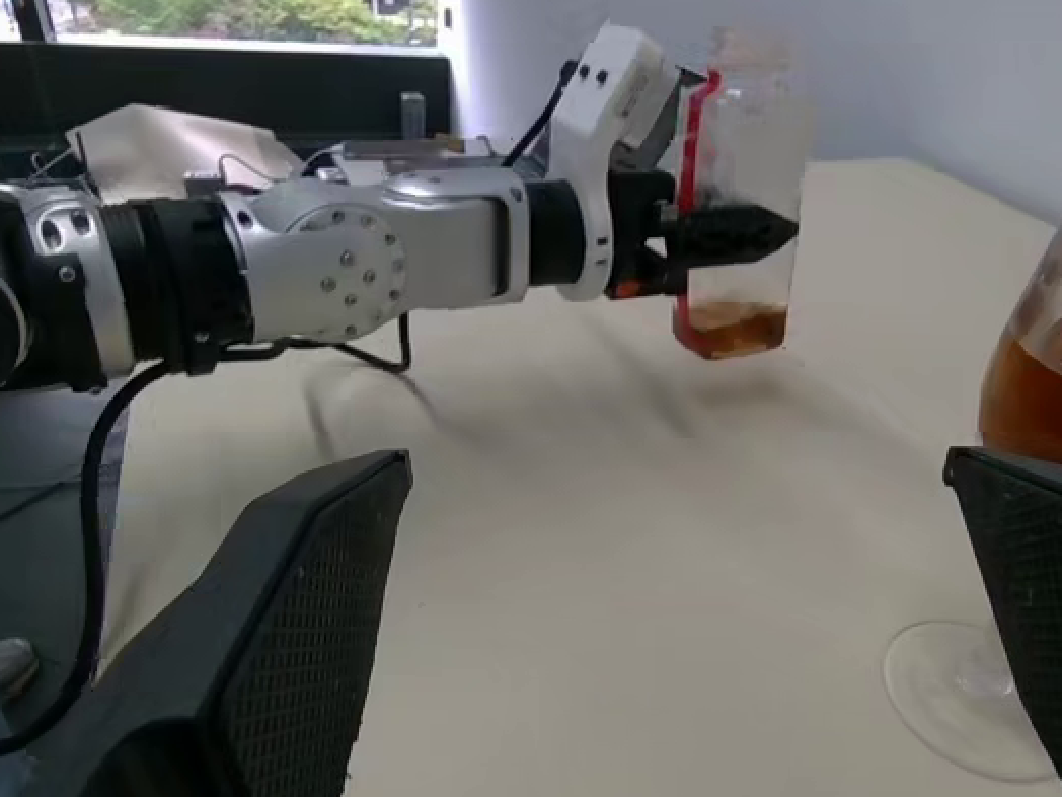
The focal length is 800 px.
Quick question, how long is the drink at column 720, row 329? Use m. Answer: About 0.061 m.
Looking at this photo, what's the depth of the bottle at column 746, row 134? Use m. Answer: About 0.364 m.
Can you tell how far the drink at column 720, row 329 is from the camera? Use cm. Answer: About 41.5 cm.
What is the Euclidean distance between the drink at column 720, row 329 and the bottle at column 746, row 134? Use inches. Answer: About 3.9 in.
